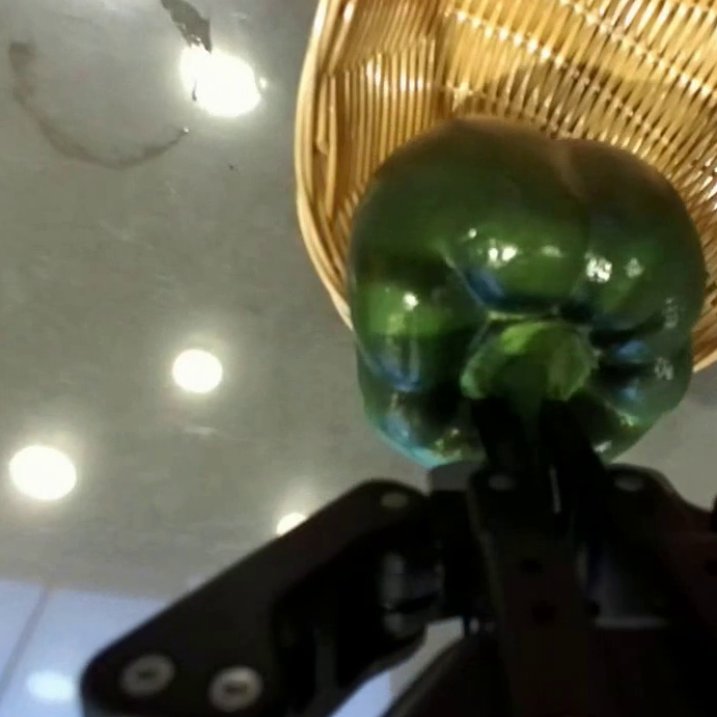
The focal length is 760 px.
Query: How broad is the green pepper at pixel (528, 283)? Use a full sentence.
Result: The physical width of the green pepper at pixel (528, 283) comes out to 0.075 m.
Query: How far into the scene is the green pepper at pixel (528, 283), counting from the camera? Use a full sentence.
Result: Relative to the camera, the green pepper at pixel (528, 283) sits at a depth of 0.147 m.
